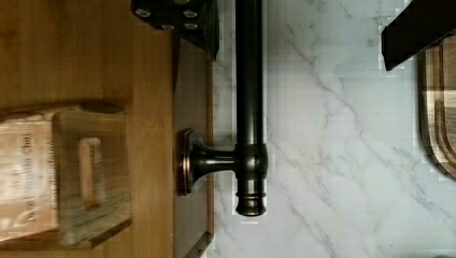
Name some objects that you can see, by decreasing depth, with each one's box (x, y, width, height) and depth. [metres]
wooden cutting board: [418, 37, 38, 140], 0.297 m
small wooden crate: [0, 103, 131, 147], 0.167 m

